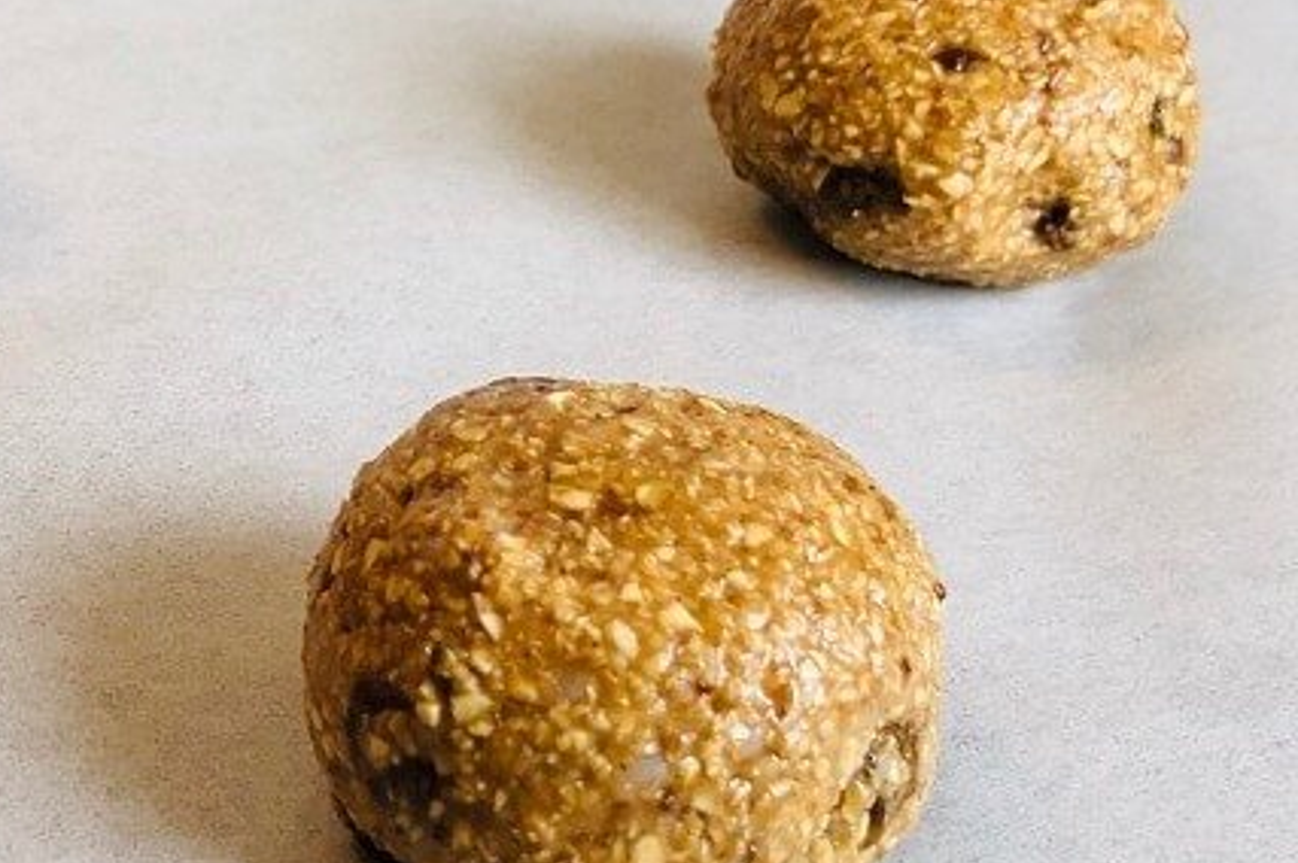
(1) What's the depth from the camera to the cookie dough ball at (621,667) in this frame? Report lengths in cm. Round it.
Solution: Close to 24 centimeters.
